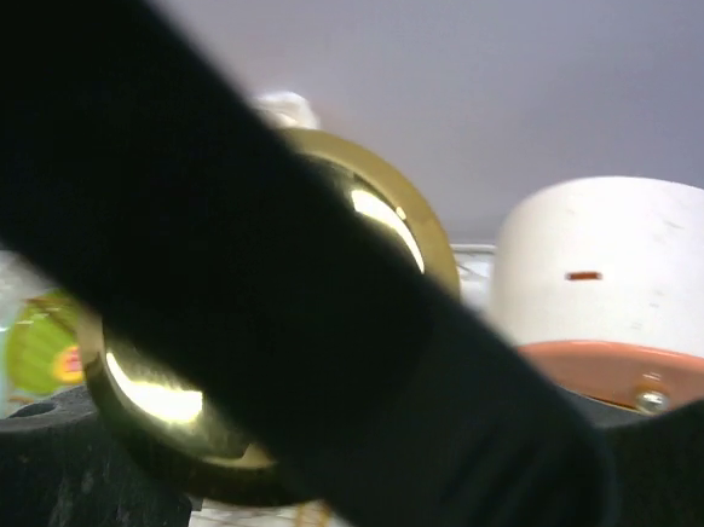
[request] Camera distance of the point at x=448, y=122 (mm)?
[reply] 498
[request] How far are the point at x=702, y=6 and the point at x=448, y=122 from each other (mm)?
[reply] 224
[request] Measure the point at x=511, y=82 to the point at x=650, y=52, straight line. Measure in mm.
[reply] 118
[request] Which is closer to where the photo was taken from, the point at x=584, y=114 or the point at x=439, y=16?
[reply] point at x=439, y=16
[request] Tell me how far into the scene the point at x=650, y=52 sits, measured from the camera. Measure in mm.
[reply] 414
